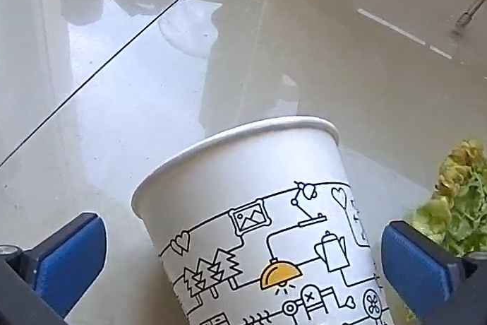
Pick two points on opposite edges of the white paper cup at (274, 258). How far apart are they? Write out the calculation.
True span ≈ 5.8 cm
Edge pixels: (173, 289), (364, 232)
Span in the image = √((364 - 173)² + (289 - 232)²) = 199 px
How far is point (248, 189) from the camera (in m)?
0.139
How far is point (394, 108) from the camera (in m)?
0.260
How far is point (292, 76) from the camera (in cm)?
26.2
